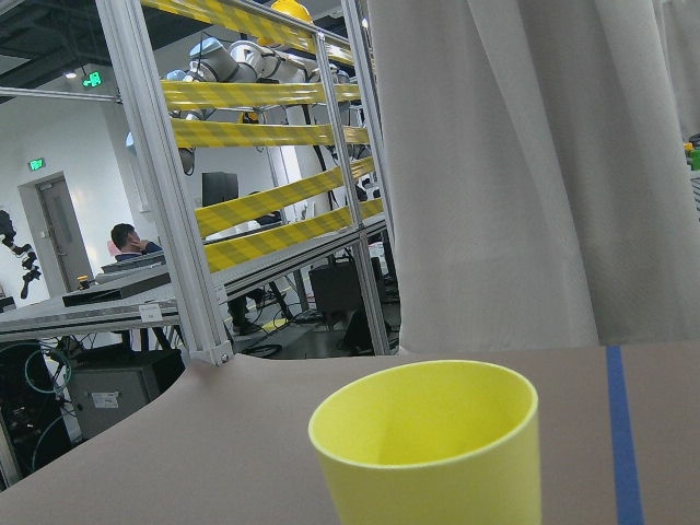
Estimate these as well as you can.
What's the z-distance of the surface at (345,417) from the camera, in m?
0.192

Please verify whether the lens is less than 0.5 m from the surface at (471,257). (yes/no)
No.

The surface at (623,422) vs the surface at (492,399), which is nearer the lens?
surface at (492,399)

Which is farther away in this picture, the surface at (349,170) or the surface at (461,396)?
surface at (349,170)

